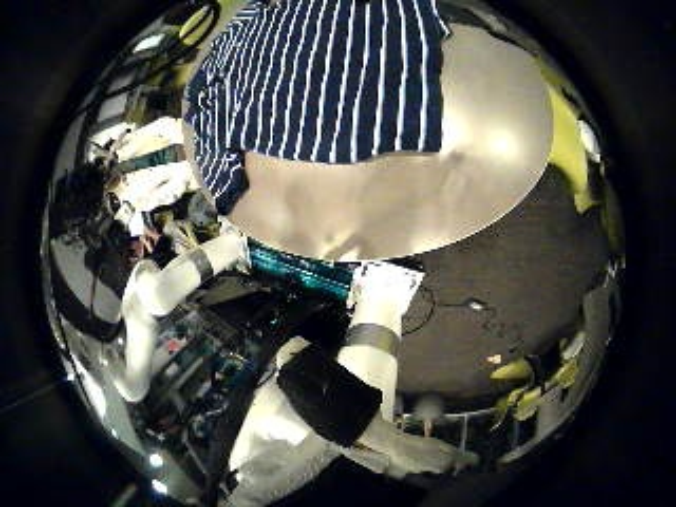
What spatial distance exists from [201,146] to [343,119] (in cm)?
34.7

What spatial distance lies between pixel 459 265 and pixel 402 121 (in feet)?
3.52

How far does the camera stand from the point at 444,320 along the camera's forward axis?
1075 mm

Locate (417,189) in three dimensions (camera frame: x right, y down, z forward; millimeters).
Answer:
(113, -81, 190)

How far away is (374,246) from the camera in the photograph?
0.810 ft

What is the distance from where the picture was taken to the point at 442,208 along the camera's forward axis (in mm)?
186

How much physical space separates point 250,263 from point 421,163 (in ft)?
1.65

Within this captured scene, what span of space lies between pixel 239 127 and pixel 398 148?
0.932ft

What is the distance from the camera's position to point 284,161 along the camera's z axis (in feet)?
0.79

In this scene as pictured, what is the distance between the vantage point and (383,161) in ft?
0.63

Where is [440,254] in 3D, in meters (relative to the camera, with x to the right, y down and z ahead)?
(0.692, 0.032, 0.901)

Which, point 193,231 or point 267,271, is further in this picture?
point 193,231

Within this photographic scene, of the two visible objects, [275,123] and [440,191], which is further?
[275,123]

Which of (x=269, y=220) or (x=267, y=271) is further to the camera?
(x=267, y=271)

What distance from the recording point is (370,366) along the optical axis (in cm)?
17.2

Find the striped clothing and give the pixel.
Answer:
[317,85]

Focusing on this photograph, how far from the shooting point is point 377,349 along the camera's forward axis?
0.639 feet

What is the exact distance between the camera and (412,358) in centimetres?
140.5
